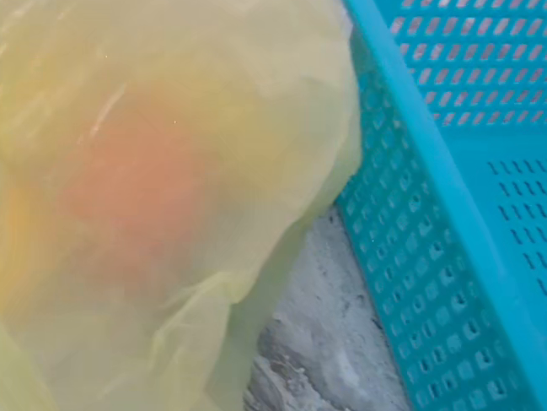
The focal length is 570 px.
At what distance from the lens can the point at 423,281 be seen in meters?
0.262

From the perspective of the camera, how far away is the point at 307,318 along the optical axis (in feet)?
0.987

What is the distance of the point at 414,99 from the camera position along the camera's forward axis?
24.3 centimetres

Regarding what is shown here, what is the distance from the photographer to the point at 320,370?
28.8 centimetres

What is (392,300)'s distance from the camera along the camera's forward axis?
0.293m

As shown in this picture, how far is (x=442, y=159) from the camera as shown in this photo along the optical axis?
23.1 cm

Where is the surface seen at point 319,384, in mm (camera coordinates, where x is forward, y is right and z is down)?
(284, 19, 81)

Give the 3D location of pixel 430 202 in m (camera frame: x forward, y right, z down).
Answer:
(0.247, 0.057, 0.000)

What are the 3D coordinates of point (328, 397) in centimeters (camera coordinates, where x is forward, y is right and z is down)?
(28.2, 2.3, 8.6)

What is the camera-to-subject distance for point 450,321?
24.8 centimetres

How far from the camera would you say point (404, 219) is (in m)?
0.274

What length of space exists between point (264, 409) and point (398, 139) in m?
0.125

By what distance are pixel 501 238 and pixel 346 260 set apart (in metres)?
0.097

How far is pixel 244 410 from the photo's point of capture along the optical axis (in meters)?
0.262
